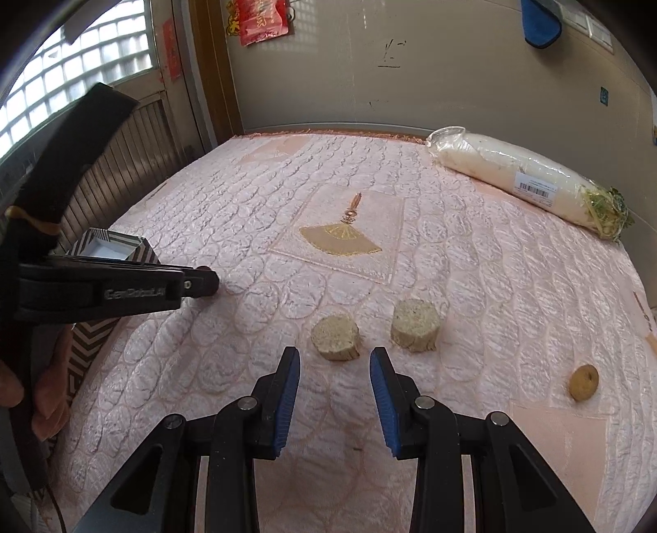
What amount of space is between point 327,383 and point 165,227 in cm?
28.4

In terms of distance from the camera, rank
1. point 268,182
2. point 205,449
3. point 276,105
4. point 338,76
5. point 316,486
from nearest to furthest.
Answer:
point 205,449, point 316,486, point 268,182, point 338,76, point 276,105

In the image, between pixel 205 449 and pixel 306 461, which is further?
pixel 306 461

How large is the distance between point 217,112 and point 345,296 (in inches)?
28.68

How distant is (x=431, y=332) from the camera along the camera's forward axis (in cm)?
12.9

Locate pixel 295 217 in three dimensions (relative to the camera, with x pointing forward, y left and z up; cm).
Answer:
(24.3, 3.4, 7.4)

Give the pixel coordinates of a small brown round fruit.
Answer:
(583, 382)

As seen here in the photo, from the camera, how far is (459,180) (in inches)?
10.91

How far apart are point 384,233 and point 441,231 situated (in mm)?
54

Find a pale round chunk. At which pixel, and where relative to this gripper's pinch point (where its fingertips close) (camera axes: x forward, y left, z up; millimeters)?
(335,336), offset (8, -2, 12)

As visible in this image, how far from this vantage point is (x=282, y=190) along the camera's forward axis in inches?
11.19

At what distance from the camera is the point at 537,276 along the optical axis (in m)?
0.168

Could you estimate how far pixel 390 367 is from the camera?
0.099 m

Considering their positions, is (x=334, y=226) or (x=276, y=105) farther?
(x=276, y=105)

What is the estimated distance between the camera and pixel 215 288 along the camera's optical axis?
17.7cm

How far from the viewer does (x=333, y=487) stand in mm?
95

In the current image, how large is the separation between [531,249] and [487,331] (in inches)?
4.86

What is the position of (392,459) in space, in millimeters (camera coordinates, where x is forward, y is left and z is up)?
(103, -31, -84)

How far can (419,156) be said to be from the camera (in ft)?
1.115
